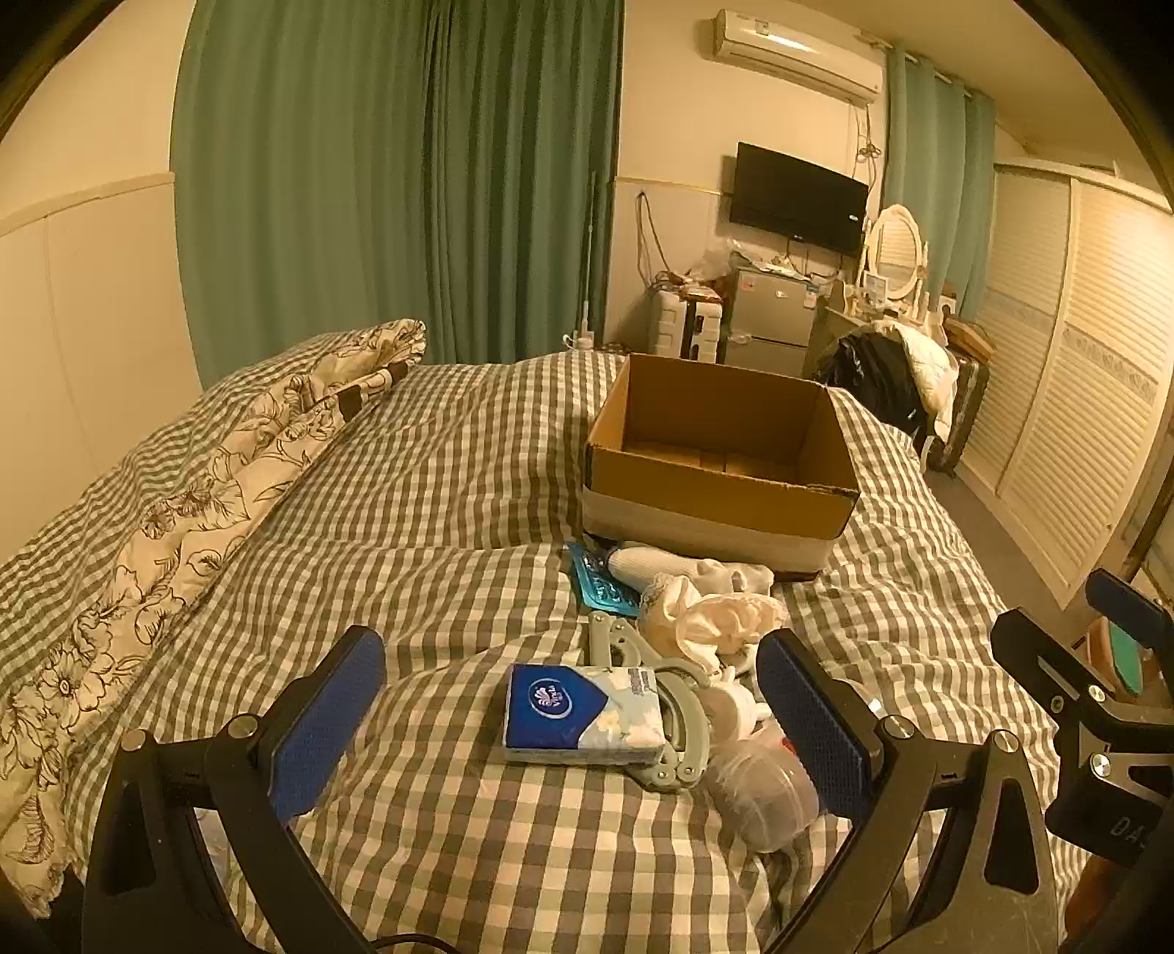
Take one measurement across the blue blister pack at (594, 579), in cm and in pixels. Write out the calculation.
Real size ≈ 7.0 cm
Edge pixels: (566, 545), (626, 617)
Apparent size = √((626 − 566)² + (617 − 545)²) = 94 px
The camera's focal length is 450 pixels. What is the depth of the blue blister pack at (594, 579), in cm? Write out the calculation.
Depth = focal length × real size / apparent size = 450 × 7.0 / 94 = 33.5 cm
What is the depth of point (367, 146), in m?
1.153
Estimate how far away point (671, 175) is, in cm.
171.4
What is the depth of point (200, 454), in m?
0.407
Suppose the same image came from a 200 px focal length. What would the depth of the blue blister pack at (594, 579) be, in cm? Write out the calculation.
Depth = focal length × real size / apparent size = 200 × 7.0 / 94 = 14.9 cm
